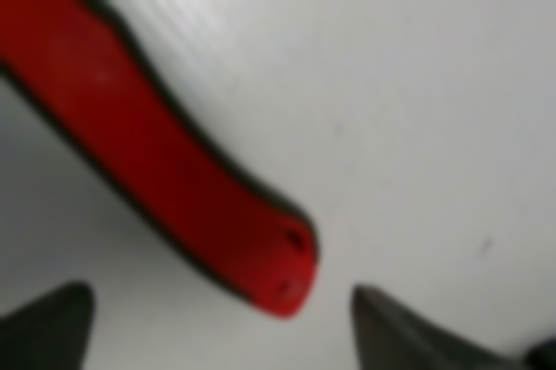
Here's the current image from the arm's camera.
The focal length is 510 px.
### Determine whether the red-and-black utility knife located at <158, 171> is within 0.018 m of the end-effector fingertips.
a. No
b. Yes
a.

